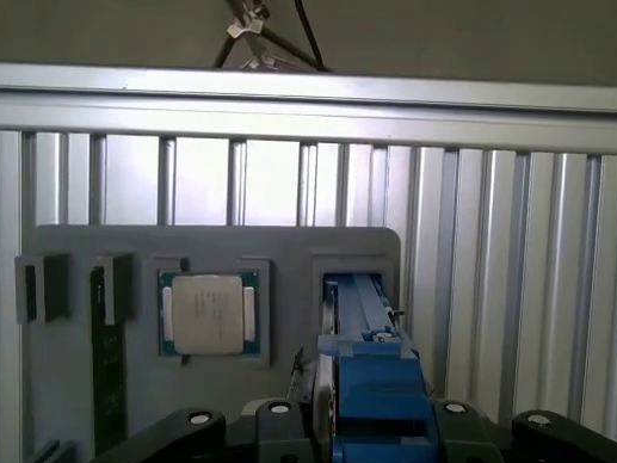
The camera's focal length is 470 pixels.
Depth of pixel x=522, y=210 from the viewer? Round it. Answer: around 0.26 m
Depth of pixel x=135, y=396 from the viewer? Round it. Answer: around 0.26 m
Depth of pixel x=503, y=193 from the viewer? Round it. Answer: around 0.26 m
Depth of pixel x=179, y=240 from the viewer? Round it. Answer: around 0.26 m
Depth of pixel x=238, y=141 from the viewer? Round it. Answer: around 0.26 m
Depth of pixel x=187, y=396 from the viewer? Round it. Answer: around 0.26 m
